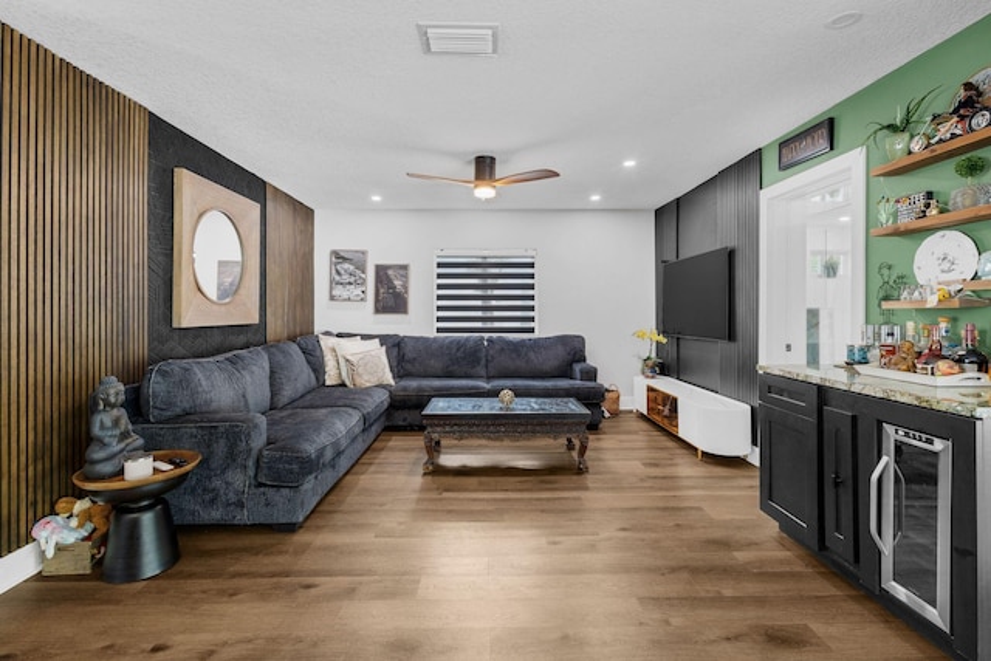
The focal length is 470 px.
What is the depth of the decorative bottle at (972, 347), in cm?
200.4
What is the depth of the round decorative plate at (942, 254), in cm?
220.5
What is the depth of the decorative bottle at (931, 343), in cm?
213.8
